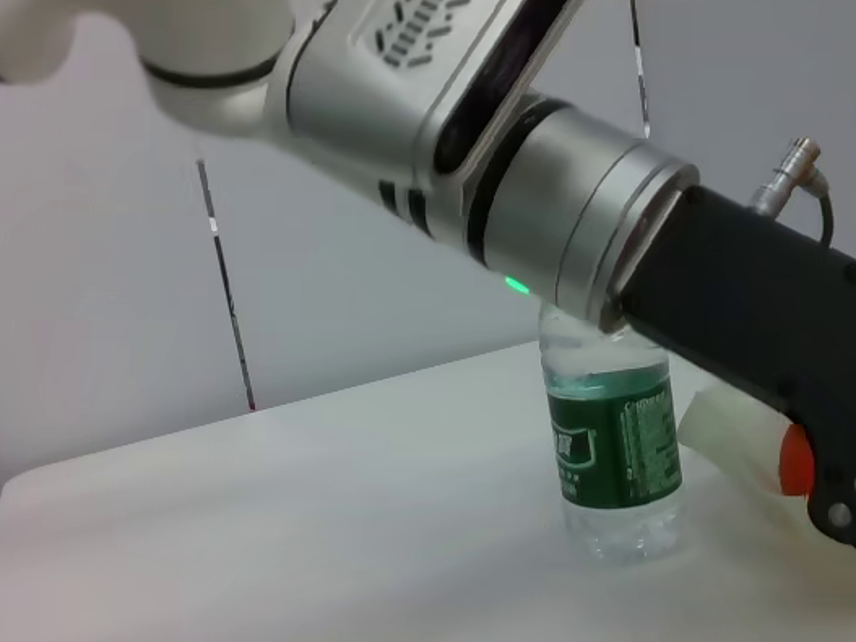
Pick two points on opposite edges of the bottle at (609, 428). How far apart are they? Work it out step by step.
Actual span ≈ 5.7 cm
Endpoints: (553, 435), (674, 420)
Apparent span = sqrt((674 - 553)^2 + (435 - 420)^2) = 122 px
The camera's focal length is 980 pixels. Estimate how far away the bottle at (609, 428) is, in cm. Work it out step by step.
Depth = focal length * actual span / apparent span = 980 * 5.7 / 122 = 45.8 cm
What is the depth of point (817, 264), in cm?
29.1
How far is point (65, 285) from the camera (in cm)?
78.4
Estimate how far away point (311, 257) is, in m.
0.85
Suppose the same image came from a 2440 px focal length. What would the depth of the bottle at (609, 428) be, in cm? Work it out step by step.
Depth = focal length * actual span / apparent span = 2440 * 5.7 / 122 = 114.0 cm
